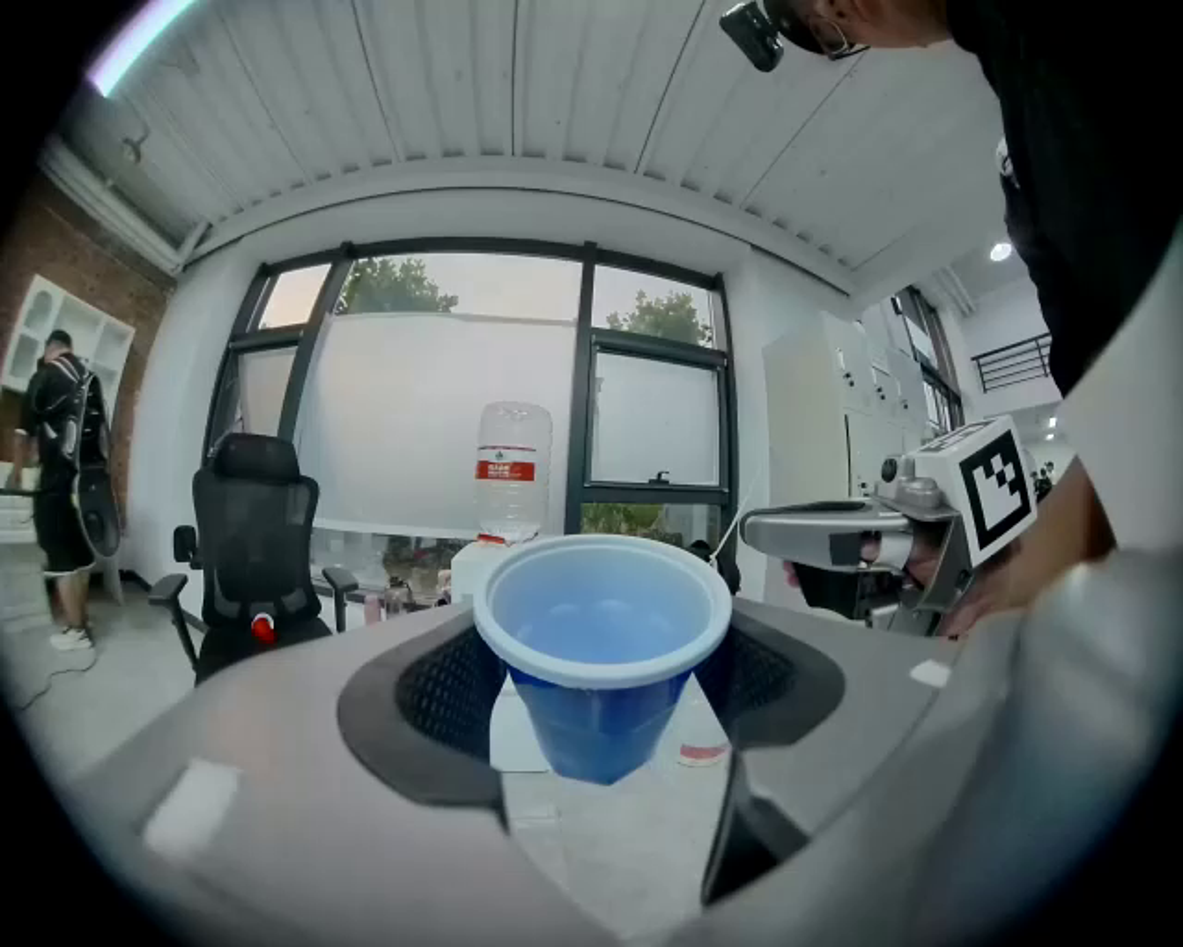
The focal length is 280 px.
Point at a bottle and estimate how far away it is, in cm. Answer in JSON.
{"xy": [514, 431], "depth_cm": 80.1}
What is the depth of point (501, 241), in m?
1.403
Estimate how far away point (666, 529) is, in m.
1.516
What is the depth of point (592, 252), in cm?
145.9
